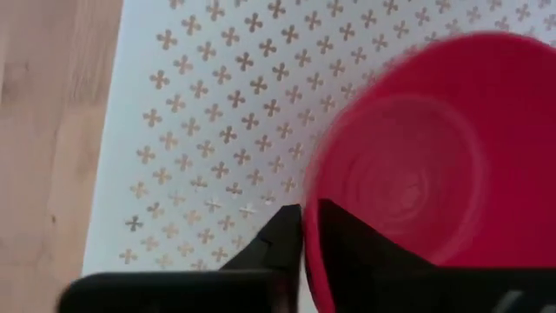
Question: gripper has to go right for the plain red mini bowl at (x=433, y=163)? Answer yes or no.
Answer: yes

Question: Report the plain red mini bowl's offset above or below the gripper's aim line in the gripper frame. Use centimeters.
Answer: Offset is 0.8 centimetres up.

